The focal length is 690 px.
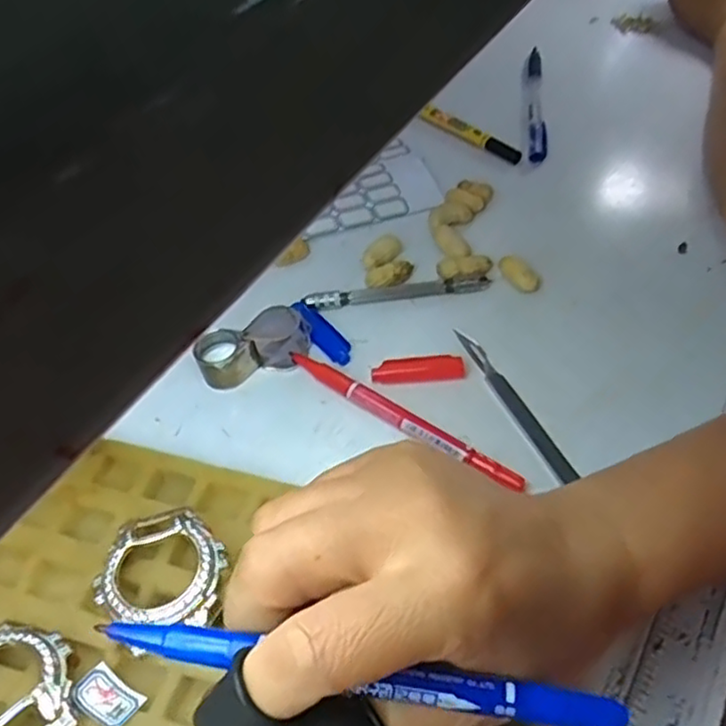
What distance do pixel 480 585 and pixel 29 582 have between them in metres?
0.20

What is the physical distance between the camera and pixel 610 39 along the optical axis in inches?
24.07

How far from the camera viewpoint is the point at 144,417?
0.34 meters

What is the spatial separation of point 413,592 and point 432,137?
15.22 inches

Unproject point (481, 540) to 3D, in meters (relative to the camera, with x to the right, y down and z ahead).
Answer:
(0.030, 0.045, 0.175)

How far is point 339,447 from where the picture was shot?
0.32m

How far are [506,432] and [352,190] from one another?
0.20m

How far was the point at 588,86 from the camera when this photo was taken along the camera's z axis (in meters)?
0.67

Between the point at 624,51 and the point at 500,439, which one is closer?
the point at 500,439

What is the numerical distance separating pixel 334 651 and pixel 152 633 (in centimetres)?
5.5

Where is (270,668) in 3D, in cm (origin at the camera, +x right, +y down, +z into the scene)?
(-2.1, 6.9, 15.6)

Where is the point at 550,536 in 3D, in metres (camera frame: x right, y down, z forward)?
(0.055, 0.051, 0.201)

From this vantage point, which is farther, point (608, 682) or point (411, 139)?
point (411, 139)

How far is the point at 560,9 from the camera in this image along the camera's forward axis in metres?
0.65

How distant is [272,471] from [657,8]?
630 mm

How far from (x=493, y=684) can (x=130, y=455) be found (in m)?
0.20

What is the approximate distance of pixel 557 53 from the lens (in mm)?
677

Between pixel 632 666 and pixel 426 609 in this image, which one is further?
pixel 632 666

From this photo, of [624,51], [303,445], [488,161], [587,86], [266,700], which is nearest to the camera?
[266,700]

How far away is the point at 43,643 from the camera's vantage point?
244 mm

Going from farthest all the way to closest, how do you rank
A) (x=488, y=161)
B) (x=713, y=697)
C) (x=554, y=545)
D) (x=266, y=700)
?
(x=488, y=161)
(x=713, y=697)
(x=554, y=545)
(x=266, y=700)

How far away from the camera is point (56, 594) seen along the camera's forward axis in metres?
0.27

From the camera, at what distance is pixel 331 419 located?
1.099ft
